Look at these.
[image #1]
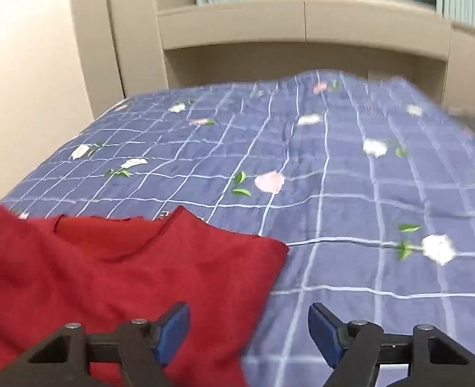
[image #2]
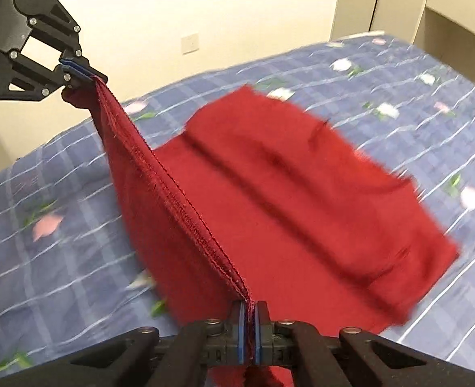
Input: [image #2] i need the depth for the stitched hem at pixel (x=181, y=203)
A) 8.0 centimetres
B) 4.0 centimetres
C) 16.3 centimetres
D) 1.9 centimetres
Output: C
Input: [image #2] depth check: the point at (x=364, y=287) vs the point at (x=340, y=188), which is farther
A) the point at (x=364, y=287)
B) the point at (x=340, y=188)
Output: B
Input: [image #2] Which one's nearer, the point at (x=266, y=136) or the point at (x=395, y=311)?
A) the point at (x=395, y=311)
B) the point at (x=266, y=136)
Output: A
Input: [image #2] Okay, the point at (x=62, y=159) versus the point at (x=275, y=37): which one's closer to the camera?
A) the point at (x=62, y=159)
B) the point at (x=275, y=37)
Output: A
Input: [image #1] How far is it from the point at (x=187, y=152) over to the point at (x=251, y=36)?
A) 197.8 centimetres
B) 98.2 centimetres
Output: B
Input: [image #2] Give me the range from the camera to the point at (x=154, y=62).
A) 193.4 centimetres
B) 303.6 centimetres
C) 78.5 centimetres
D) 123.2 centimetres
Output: D
